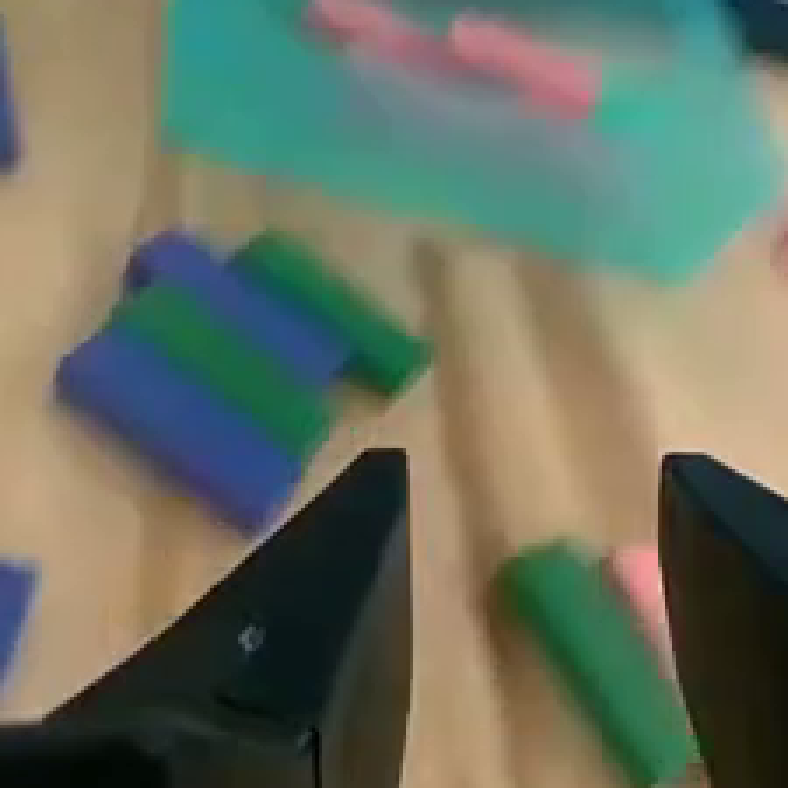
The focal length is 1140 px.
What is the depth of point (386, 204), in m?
0.459
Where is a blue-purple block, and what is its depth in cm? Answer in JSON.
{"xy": [173, 260], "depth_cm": 37.3}
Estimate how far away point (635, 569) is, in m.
0.354
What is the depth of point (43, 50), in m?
0.451
